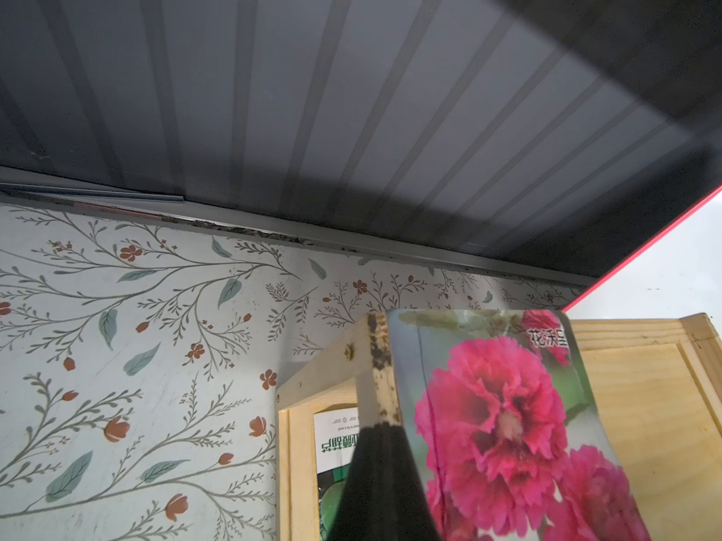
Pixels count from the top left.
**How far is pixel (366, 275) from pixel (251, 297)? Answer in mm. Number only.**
141

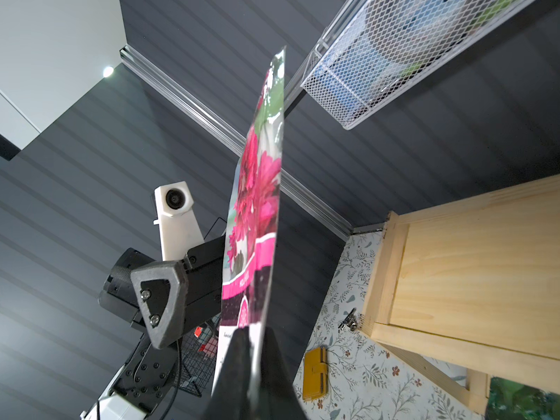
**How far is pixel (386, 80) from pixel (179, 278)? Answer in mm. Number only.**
356

